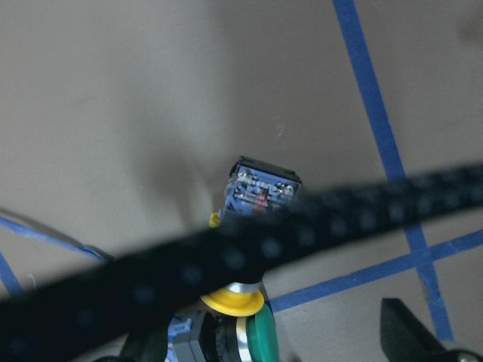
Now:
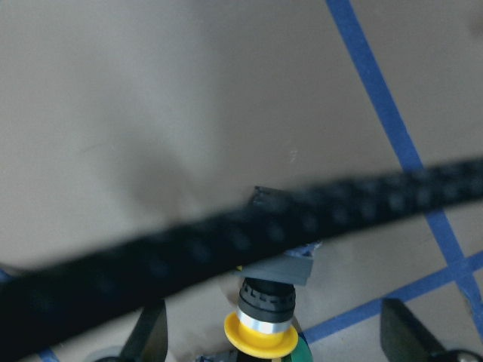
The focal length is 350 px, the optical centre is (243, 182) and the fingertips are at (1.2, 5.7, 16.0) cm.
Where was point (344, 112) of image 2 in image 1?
[333, 96]
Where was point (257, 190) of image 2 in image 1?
[242, 158]
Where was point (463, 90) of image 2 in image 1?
[445, 89]
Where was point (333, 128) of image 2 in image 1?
[321, 110]
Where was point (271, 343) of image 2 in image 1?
[238, 302]
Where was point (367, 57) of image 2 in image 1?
[361, 46]
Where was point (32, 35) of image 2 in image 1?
out of view
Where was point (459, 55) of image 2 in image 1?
[445, 55]
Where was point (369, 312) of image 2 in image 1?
[333, 288]
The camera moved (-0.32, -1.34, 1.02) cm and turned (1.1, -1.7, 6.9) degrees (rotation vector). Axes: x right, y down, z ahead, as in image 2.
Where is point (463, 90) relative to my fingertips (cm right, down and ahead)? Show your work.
Same point in image 1: (445, 89)
Lens distortion: small
Corrected for the turn = (445, 89) rotated by (-1.1, 1.7, -6.9) degrees = (445, 70)
Parallax in y = 70 - 90 = -20 px
Pixels from centre = 70 - 182 = -112 px
Depth = (focal length × move down - pixels from centre × move ahead) / parallax = (350 × (-1.34) - (-112) × 1.02) / (-20) = (-469 - (-114.24)) / (-20) = -354.76 / (-20) = 17.7 cm
Right of the camera = (x - centre x) × depth / focal length = (463 - 243) × 17.7 / 350 = 11.1 cm
Down from the camera = (y - centre y) × depth / focal length = (90 - 182) × 17.7 / 350 = -4.7 cm
Offset = (right, down, depth) - fingertips = (11.1, -4.7, 17.7) - (1.2, 5.7, 16.0) = (9.9, -10.4, 1.7) cm
Would the fingertips close on that exact spot? no
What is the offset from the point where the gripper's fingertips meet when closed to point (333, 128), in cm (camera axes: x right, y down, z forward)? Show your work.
Same point in image 1: (321, 110)
Lens distortion: small
Corrected for the turn = (321, 110) rotated by (-1.1, 1.7, -6.9) degrees = (323, 107)
Parallax in y = 107 - 128 = -21 px
Pixels from centre = 107 - 182 = -75 px
Depth = (focal length × move down - pixels from centre × move ahead) / parallax = (350 × (-1.34) - (-75) × 1.02) / (-21) = (-469 - (-76.5)) / (-21) = -392.5 / (-21) = 18.7 cm
Right of the camera = (x - centre x) × depth / focal length = (333 - 243) × 18.7 / 350 = 4.8 cm
Down from the camera = (y - centre y) × depth / focal length = (128 - 182) × 18.7 / 350 = -2.9 cm
Offset = (right, down, depth) - fingertips = (4.8, -2.9, 18.7) - (1.2, 5.7, 16.0) = (3.6, -8.6, 2.7) cm
Would the fingertips close on that exact spot? no
